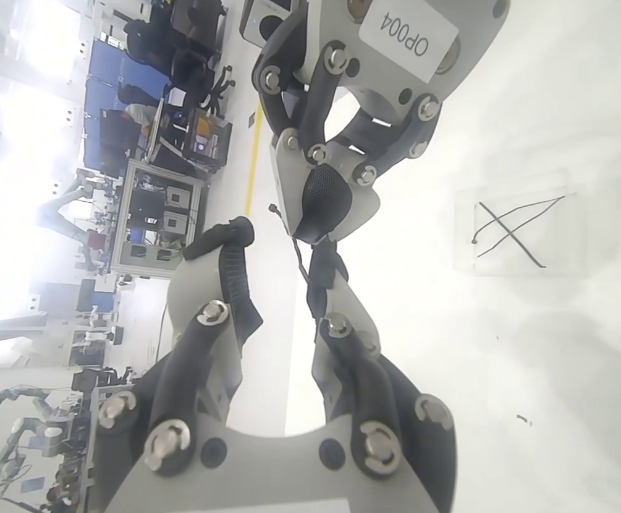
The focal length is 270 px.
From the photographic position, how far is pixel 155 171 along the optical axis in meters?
2.847

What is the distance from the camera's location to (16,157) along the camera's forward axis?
4559mm

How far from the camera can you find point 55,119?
470.5 cm

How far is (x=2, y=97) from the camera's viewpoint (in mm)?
4530

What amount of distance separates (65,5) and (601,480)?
7.656 m

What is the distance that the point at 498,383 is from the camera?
322mm

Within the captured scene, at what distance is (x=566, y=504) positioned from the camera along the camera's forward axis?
0.273 m

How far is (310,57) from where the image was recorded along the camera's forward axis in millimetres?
98

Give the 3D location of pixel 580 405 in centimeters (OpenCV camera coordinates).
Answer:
(23.4, 13.1, 27.7)

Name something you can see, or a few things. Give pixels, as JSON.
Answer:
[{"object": "zip tie", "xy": [296, 251]}]

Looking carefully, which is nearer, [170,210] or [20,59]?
[170,210]

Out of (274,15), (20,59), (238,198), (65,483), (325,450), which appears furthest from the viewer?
(20,59)

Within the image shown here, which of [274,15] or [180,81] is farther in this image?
[180,81]

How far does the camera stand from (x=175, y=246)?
10.156ft

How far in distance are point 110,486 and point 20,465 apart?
4.605 metres

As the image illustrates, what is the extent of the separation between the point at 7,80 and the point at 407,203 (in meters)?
7.651

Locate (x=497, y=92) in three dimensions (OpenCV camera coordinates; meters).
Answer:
(0.221, -0.198, 0.370)

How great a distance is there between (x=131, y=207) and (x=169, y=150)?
0.794 m
